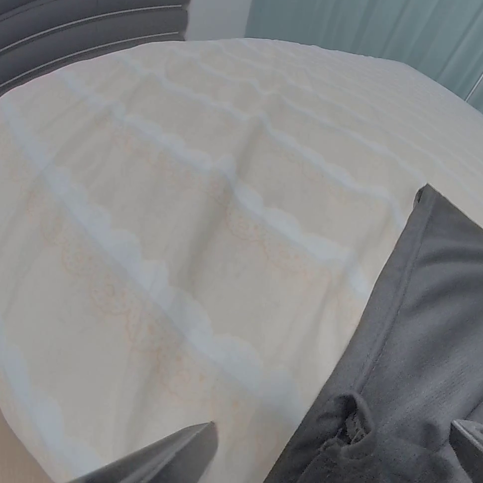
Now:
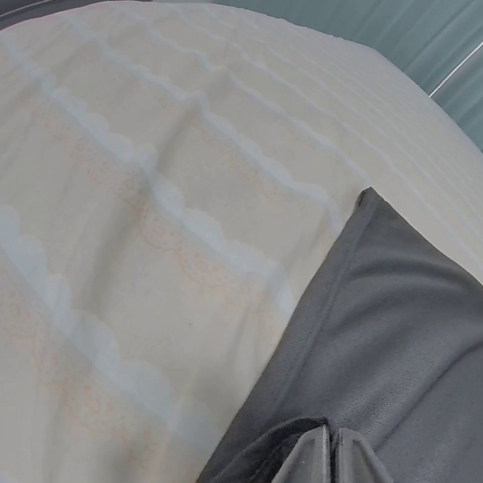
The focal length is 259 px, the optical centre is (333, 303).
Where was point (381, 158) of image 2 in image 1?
[431, 160]
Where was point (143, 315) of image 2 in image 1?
[233, 295]
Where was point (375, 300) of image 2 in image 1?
[445, 285]
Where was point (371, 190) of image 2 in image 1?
[428, 187]
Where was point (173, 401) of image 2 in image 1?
[262, 372]
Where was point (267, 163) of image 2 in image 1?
[330, 168]
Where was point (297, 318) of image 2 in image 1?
[374, 300]
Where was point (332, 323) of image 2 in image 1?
[407, 305]
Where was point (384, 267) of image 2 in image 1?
[449, 255]
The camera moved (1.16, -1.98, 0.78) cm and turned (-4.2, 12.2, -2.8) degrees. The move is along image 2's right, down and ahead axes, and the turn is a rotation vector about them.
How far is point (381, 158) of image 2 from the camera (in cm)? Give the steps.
Match in image 1: (431, 160)
Lens distortion: too large to triangulate
Estimated depth ≈ 28.1 cm
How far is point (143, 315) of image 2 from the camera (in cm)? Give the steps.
Match in image 1: (233, 295)
Lens distortion: too large to triangulate
Estimated depth ≈ 9.5 cm
